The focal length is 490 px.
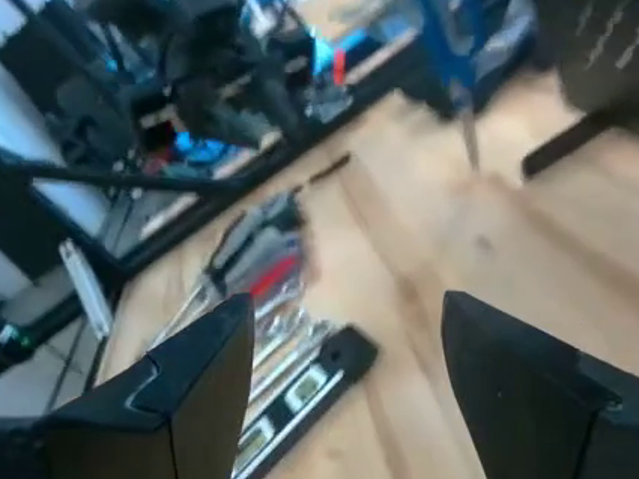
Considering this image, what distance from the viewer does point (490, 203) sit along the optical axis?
0.395 metres

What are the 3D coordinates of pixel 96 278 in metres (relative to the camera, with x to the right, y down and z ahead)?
(-0.326, 0.057, 0.715)

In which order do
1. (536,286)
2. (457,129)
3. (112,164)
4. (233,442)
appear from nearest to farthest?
1. (233,442)
2. (536,286)
3. (457,129)
4. (112,164)

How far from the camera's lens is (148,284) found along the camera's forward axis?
0.693 meters

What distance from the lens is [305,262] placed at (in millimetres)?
495

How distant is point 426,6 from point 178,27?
21.7 centimetres

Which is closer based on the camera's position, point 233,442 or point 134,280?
point 233,442

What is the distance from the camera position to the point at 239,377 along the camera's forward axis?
9.1cm

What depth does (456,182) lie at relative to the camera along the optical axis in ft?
1.446

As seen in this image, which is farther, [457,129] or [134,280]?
[134,280]

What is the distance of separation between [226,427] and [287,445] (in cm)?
27.1

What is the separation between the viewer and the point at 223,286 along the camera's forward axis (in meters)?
0.527

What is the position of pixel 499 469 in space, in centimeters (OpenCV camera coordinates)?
(3.0, 3.9, 8.2)

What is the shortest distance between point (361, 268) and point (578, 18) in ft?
0.804

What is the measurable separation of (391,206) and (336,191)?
0.105 meters

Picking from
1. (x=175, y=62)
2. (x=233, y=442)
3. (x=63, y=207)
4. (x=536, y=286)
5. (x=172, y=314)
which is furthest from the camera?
(x=63, y=207)

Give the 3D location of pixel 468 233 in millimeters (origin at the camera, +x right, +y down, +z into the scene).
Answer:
(117, -5, 386)

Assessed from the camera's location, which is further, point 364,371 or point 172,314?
point 172,314

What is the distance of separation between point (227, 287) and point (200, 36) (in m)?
0.250

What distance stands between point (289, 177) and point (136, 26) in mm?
295

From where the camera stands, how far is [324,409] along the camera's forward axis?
33.9 cm

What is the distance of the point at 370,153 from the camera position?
580 mm

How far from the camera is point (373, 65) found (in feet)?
2.413
